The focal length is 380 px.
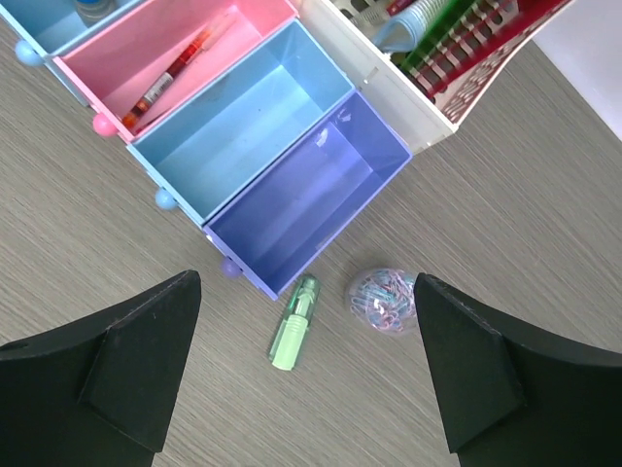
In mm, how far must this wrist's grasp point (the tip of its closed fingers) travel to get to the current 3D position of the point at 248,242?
206

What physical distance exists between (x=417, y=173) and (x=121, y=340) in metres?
0.358

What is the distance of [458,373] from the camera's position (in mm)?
104

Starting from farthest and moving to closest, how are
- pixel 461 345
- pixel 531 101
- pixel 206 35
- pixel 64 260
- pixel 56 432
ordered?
1. pixel 531 101
2. pixel 206 35
3. pixel 64 260
4. pixel 461 345
5. pixel 56 432

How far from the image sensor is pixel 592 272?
17.59 inches

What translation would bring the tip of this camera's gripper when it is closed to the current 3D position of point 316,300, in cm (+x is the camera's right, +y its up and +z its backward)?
(0.6, -4.4, -20.6)

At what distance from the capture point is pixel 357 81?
1.124ft

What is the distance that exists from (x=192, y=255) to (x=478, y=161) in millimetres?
317

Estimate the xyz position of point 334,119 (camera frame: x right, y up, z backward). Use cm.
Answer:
(2.1, 10.8, -36.1)

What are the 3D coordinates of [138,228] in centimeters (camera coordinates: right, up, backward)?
(-15.1, 0.4, -32.9)

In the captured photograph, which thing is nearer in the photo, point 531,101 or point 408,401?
point 408,401

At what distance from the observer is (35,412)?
0.062m

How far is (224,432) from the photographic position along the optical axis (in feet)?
1.093

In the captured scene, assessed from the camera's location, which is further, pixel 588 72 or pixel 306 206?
pixel 588 72

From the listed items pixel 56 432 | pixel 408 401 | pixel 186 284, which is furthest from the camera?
pixel 408 401

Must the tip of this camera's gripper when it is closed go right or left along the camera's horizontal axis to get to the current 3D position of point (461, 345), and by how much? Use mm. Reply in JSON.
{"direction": "right", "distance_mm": 43}

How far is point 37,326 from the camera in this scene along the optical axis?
0.305m

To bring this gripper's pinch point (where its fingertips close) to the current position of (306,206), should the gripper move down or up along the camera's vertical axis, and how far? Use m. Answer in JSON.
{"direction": "up", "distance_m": 0.043}

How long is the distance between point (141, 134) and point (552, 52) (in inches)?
18.72

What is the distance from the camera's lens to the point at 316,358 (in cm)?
35.8

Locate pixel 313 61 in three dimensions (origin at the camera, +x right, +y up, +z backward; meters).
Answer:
(0.001, 0.146, -0.324)

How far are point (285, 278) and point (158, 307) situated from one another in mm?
193

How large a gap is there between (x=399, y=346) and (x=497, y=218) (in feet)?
0.588

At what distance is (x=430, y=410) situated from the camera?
15.05 inches

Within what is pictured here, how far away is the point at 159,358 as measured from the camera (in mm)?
111

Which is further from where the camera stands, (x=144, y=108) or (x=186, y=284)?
(x=144, y=108)

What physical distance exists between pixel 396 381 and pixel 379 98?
0.889 feet
